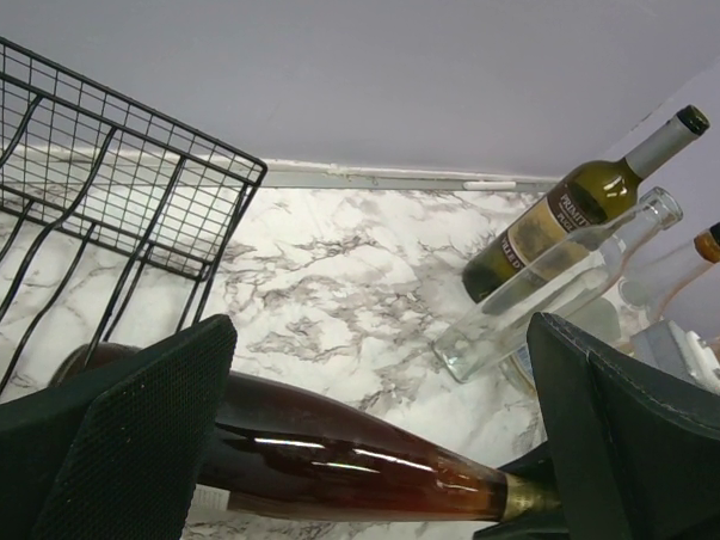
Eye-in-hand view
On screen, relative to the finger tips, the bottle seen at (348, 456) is lower.
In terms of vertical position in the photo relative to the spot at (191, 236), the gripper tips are further down.
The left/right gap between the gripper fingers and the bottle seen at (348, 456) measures 0.8 in to the left.
